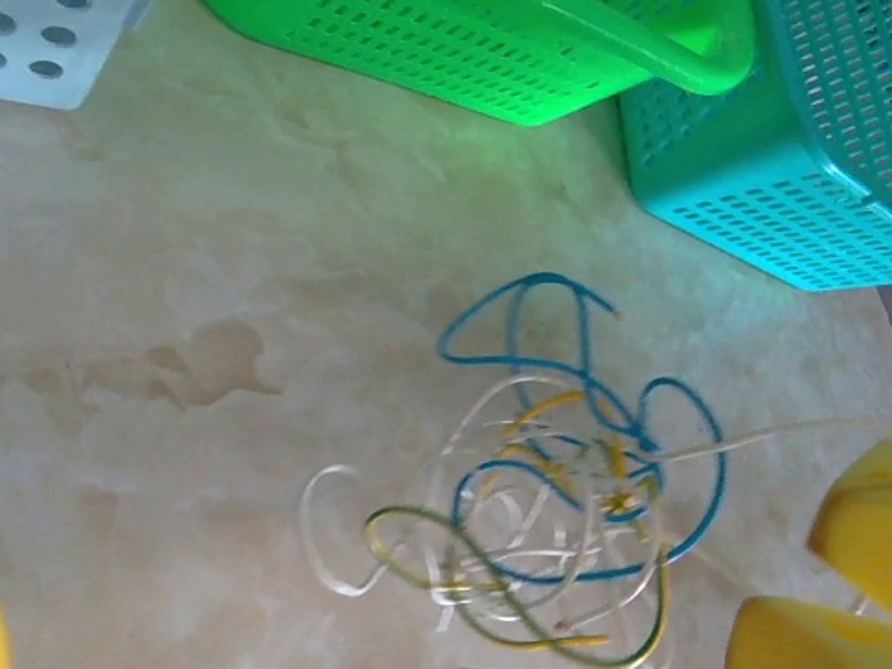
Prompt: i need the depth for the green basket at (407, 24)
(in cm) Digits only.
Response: 25.7

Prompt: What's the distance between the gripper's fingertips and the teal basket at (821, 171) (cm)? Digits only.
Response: 33.5

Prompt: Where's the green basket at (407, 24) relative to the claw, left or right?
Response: right

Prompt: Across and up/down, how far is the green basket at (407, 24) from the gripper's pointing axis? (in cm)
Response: right 1.4, up 6.9

